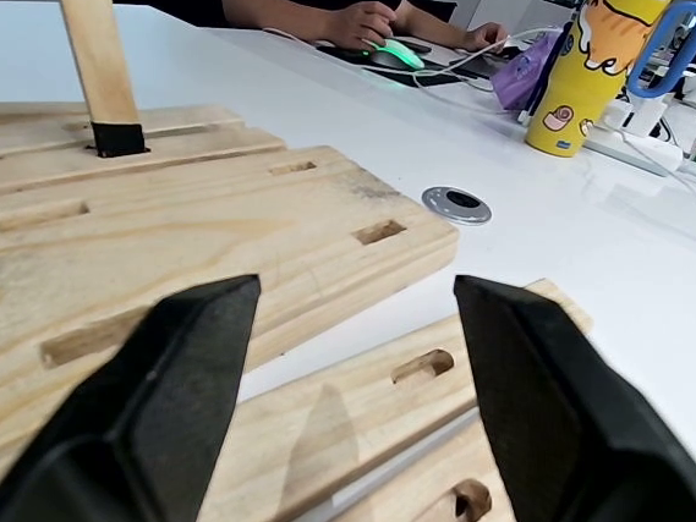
| nearer to lens (the spot at pixel (120, 510) / the spot at pixel (311, 25)) | The spot at pixel (120, 510) |
| depth gap the spot at pixel (322, 427) vs the spot at pixel (521, 291) | 4.0 cm |
| the spot at pixel (423, 133) depth | 44.8 cm |
| less depth (the spot at pixel (646, 201) vs the spot at pixel (317, 273)) | The spot at pixel (317, 273) |
| point-to-point distance the spot at pixel (646, 201)–the spot at pixel (311, 25) | 64.3 cm |
| Euclidean distance the spot at pixel (423, 133) to the spot at pixel (322, 427) | 39.8 cm |
| the spot at pixel (521, 291)–the spot at pixel (317, 273) distance | 10.6 cm |
